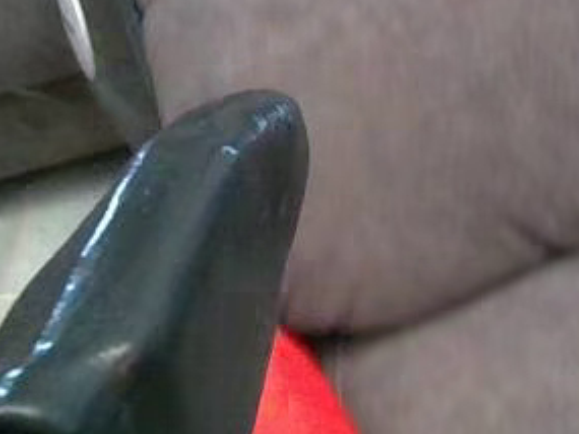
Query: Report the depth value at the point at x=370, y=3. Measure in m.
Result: 0.403 m from the camera.
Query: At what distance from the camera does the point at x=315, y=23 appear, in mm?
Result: Looks like 401 mm.
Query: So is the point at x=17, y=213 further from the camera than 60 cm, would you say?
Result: yep
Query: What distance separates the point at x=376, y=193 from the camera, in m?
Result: 0.389 m or so.
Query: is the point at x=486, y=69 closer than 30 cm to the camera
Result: nope
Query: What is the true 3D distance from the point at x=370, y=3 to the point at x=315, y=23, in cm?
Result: approx 3.0 cm
